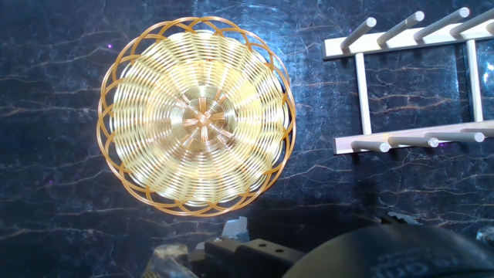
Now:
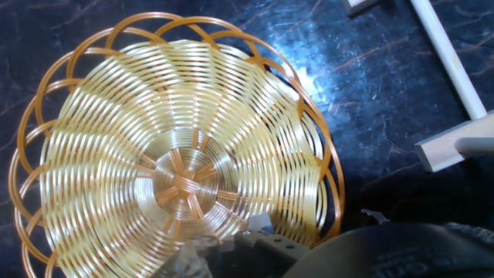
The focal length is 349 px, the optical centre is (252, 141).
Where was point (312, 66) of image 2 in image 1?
[296, 78]
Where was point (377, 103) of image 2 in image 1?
[321, 111]
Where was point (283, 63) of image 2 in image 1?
[281, 71]
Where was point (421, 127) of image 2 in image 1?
[338, 131]
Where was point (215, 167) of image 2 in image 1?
[224, 116]
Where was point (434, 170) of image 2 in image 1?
[337, 153]
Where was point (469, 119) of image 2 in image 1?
[362, 134]
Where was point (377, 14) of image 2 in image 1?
[338, 64]
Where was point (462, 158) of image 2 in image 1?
[352, 151]
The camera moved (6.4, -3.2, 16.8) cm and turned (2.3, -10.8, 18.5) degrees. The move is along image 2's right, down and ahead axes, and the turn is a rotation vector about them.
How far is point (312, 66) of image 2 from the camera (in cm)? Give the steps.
Match in image 1: (296, 78)
Lens distortion: small
With the camera's turn undone = (296, 78) rotated by (-2.3, 10.8, -18.5) degrees = (342, 68)
Parallax in x = 342 - 312 = 30 px
Pixels from centre = 342 - 252 = 90 px
Depth = (focal length * move right - pixels from centre * move ahead) / parallax = (349 * 6.4 - 90 * 16.8) / 30 = (2233.6 - 1512) / 30 = 721.6 / 30 = 24.1 cm
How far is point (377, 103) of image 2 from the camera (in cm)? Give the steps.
Match in image 1: (321, 111)
Lens distortion: small
With the camera's turn undone = (321, 111) rotated by (-2.3, 10.8, -18.5) degrees = (379, 91)
Parallax in y = 91 - 103 = -12 px
Pixels from centre = 91 - 141 = -50 px
Depth = (focal length * move down - pixels from centre * move ahead) / parallax = (349 * (-3.2) - (-50) * 16.8) / (-12) = (-1116.8 - (-840)) / (-12) = -276.8 / (-12) = 23.1 cm
